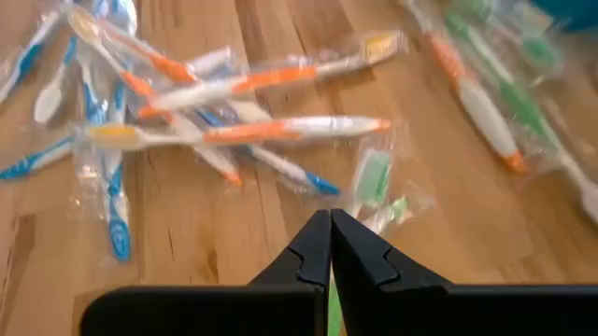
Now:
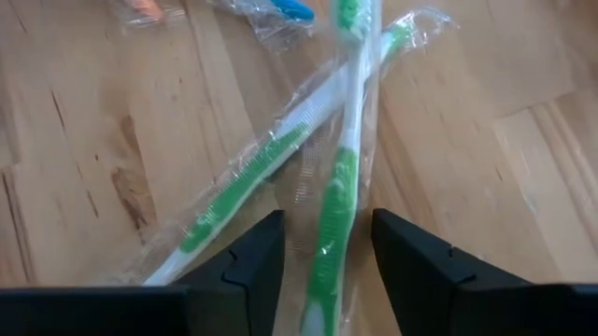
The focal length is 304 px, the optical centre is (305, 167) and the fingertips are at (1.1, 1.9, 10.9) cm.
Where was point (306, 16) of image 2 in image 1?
[334, 193]
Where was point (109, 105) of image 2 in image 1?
[202, 243]
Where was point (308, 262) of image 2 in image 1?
out of view
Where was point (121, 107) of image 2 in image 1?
[210, 245]
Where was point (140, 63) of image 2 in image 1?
[226, 215]
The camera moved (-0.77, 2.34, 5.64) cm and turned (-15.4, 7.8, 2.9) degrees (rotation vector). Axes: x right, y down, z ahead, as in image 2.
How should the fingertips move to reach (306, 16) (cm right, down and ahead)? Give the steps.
Same point in image 1: (334, 193)
Lens distortion: small
Corrected for the turn = (334, 193) rotated by (15.4, -7.8, -2.9) degrees = (292, 110)
Disparity in y = 110 − 16 = 94 px
Pixels from centre = 110 − 167 = -57 px
Depth = (focal length × move down − pixels from centre × move ahead) / disparity = (304 × 2.34 − (-57) × 5.64) / 94 = (711.36 − (-321.48)) / 94 = 1032.84 / 94 = 11.0 cm
Right of the camera = (x − centre x) × depth / focal length = (306 − 305) × 11.0 / 304 = 0.0 cm
Down from the camera = (y − centre y) × depth / focal length = (16 − 167) × 11.0 / 304 = -5.5 cm
From the fingertips = (right, down, depth) − fingertips = (0.0, -5.5, 11.0) − (1.1, 1.9, 10.9) = (-1.1, -7.4, 0.1) cm
Between the fingers? no
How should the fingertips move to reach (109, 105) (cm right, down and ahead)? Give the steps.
Same point in image 1: (202, 243)
Lens distortion: small
Corrected for the turn = (202, 243) rotated by (15.4, -7.8, -2.9) degrees = (160, 168)
Disparity in y = 168 − 105 = 63 px
Pixels from centre = 168 − 167 = 1 px
Depth = (focal length × move down − pixels from centre × move ahead) / disparity = (304 × 2.34 − 1 × 5.64) / 63 = (711.36 − 5.64) / 63 = 705.72 / 63 = 11.2 cm
Right of the camera = (x − centre x) × depth / focal length = (109 − 305) × 11.2 / 304 = -7.2 cm
Down from the camera = (y − centre y) × depth / focal length = (105 − 167) × 11.2 / 304 = -2.3 cm
From the fingertips = (right, down, depth) − fingertips = (-7.2, -2.3, 11.2) − (1.1, 1.9, 10.9) = (-8.3, -4.2, 0.3) cm
Between the fingers? no
